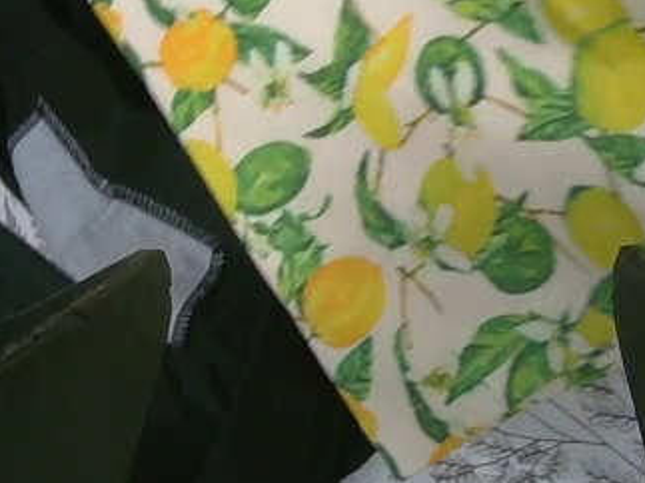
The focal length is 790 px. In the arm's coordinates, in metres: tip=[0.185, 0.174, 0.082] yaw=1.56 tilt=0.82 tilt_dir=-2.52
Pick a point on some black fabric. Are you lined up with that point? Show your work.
Black fabric: pixel (234, 466)
Spot straight below the gripper: (500, 205)
Offset right in the image ~ -0.062 m
Offset up in the image ~ -0.077 m
Image right, in the arm's axes = (cos(yaw), sin(yaw)) = (cos(1.56), sin(1.56)) = (0.011, 1.000)
Image up, in the arm's axes = (-sin(yaw), cos(yaw)) = (-1.000, 0.011)
Move = offset right * image right + offset up * image up = -0.062 * (0.011, 1.000) + (-0.077) * (-1.000, 0.011) = (0.076, -0.063) m
Goal = tip + move = (0.185, 0.174) + (0.076, -0.063) = (0.261, 0.111) m
Distance to move = sqrt(0.076**2 + (-0.063)**2) = 0.099 m
Lined up (within 0.02 m)? 0.099 >= 0.02, so no
